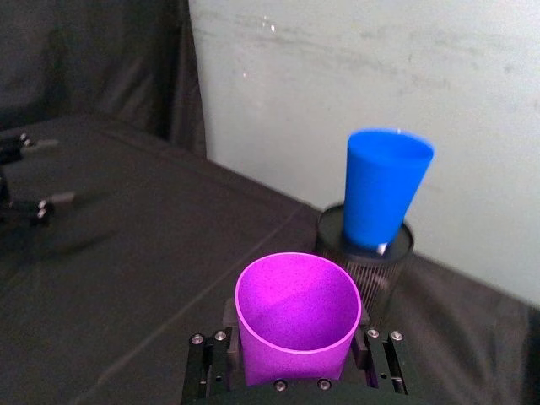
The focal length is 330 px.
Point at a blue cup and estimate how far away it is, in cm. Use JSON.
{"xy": [372, 193], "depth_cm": 24.3}
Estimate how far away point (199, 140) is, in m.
0.94
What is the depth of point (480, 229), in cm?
60.9
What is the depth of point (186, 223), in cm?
44.3
